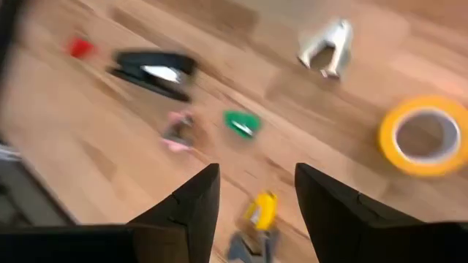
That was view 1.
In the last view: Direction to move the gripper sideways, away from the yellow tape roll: left.
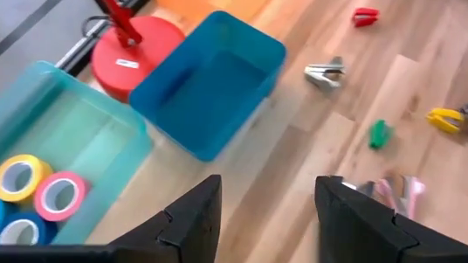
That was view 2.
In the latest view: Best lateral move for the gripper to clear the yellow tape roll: right.
